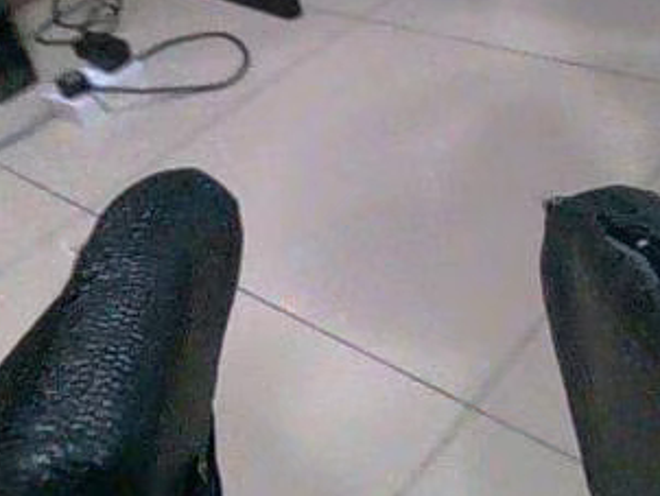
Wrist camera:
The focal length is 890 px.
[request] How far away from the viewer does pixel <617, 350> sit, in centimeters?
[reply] 7.8
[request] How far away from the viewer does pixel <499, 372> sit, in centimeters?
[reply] 80.3
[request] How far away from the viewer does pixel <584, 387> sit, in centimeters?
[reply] 8.8
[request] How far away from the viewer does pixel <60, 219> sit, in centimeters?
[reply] 105.3
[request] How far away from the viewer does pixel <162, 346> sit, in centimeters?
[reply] 6.5
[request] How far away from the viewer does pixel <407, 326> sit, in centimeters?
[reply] 85.5
